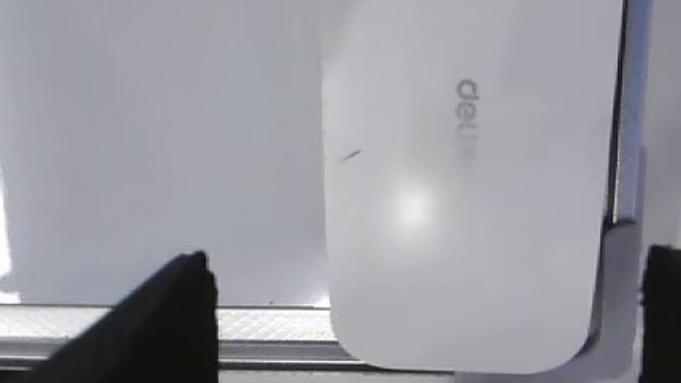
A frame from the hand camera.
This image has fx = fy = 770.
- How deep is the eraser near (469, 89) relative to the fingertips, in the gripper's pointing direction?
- 1.9 inches
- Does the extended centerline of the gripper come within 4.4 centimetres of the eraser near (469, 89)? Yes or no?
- yes
